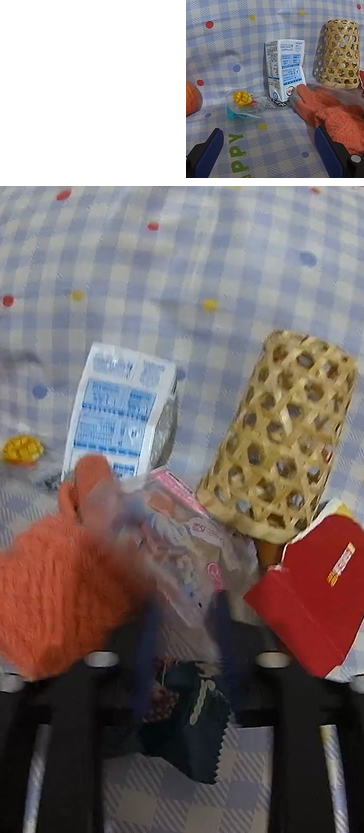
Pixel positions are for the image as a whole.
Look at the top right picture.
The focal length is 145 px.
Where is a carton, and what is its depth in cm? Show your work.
Position in the image: (285, 68)
Edge pixels: (283, 39), (285, 102)
Span in pixels = sqrt((285 - 283)**2 + (102 - 39)**2) = 63 px
Physical span ~ 10.9 cm
Depth = focal length * physical span / span in pixels = 145 * 10.9 / 63 = 25.1 cm
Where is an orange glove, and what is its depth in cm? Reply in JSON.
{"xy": [339, 120], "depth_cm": 15.7}
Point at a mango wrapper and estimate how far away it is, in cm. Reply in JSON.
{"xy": [243, 105], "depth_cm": 25.6}
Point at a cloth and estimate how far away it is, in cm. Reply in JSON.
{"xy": [245, 5], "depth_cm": 20.5}
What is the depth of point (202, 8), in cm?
18.5
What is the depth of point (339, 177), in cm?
6.3
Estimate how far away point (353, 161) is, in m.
0.067
